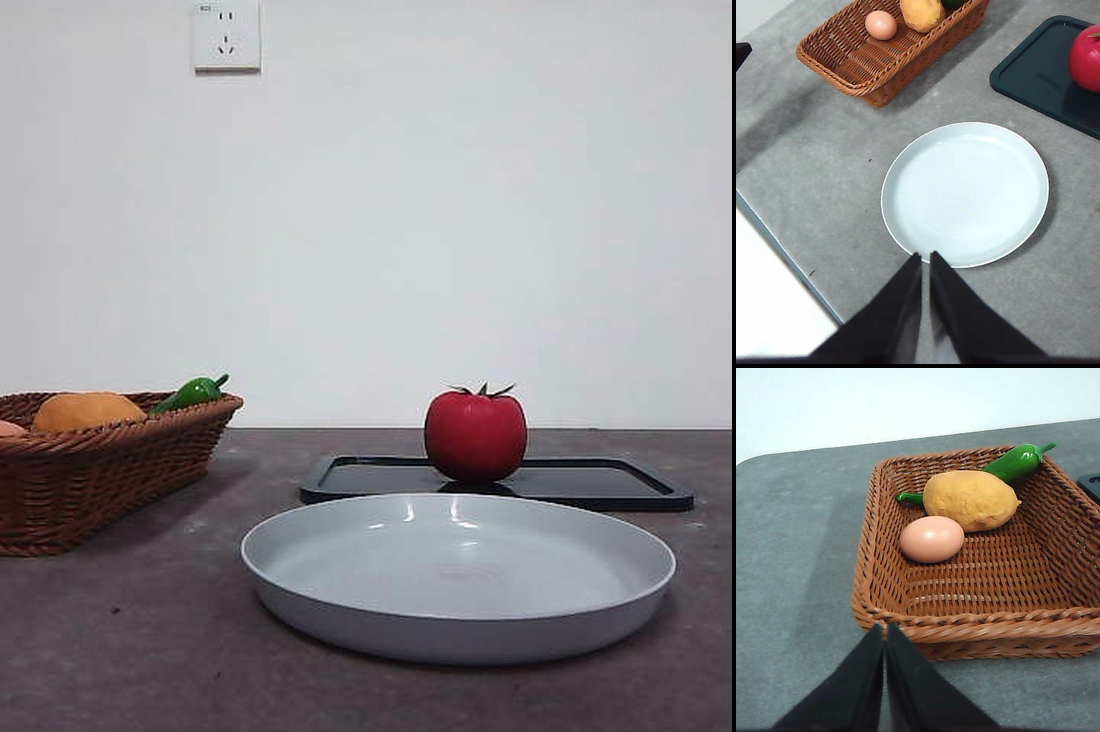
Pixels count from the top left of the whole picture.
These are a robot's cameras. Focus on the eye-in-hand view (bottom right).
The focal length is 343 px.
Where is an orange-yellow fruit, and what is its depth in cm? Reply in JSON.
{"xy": [970, 499], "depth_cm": 32.8}
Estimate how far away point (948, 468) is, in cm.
43.1
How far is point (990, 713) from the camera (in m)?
0.215
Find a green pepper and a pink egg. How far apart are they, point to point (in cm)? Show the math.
Green pepper: pixel (1016, 461), depth ≈ 37.1 cm
Pink egg: pixel (932, 538), depth ≈ 30.4 cm
Offset in the image plane ≈ 13.0 cm
Depth offset = 37.1 − 30.4 = 6.7 cm
Straight-line distance = √(offset in the image plane² + depth offset²) = √(13.0² + 6.7²) = 14.6 cm
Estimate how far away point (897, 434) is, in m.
0.696
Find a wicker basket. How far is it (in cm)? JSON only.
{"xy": [970, 629], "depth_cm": 19.2}
